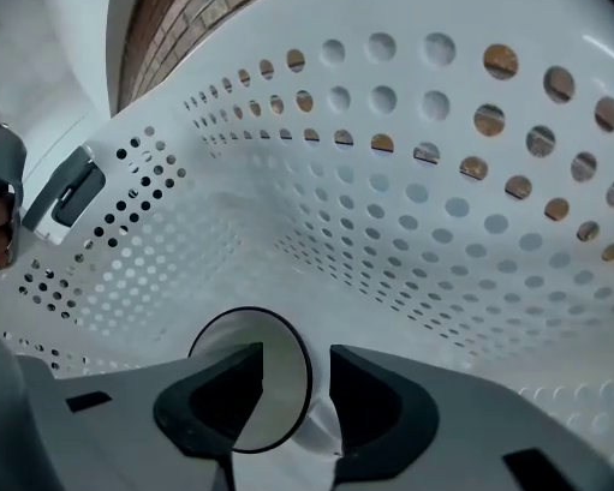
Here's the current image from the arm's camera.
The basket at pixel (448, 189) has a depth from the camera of 6 centimeters.
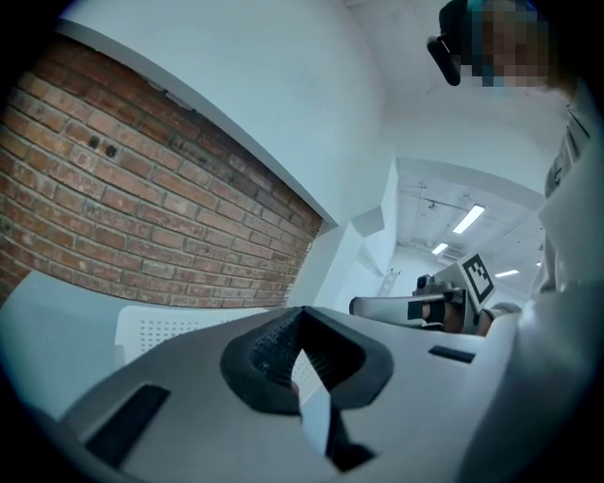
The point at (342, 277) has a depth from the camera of 107 centimeters.
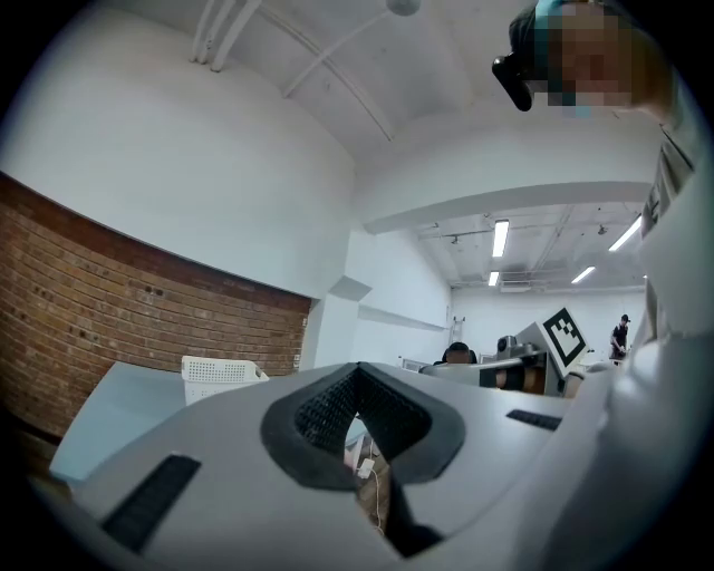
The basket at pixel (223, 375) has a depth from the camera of 65 centimeters.
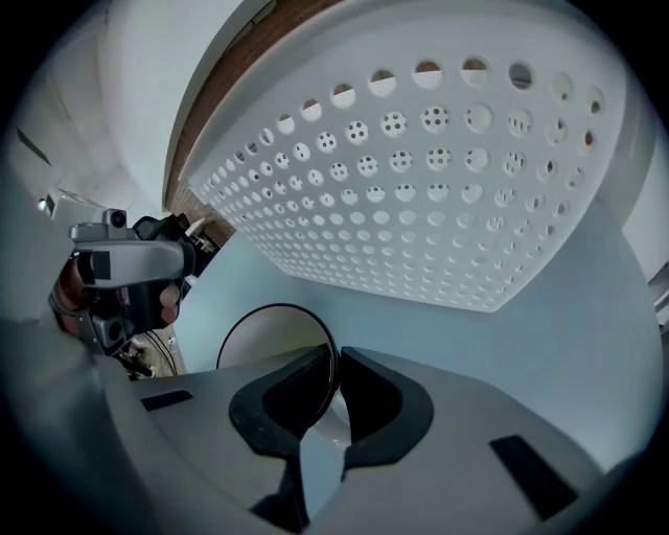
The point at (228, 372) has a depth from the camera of 6 centimeters.
